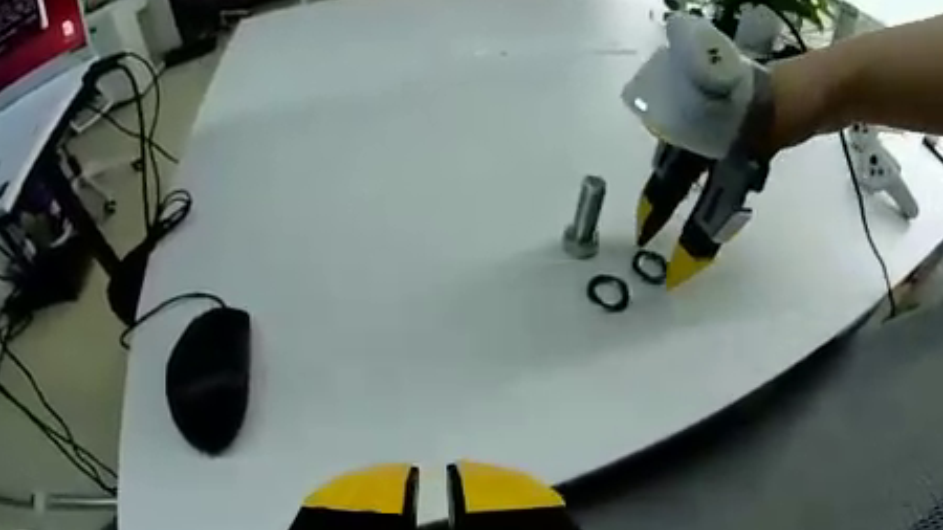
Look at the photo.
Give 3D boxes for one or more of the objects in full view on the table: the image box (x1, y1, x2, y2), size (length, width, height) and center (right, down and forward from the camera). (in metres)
black computer mouse: [166, 306, 251, 455], [0.104, 0.056, 0.034], [-0.175, 0.079, 0.260] m
metal bolt: [562, 176, 606, 260], [0.026, 0.021, 0.065], [0.089, -0.033, 0.344] m

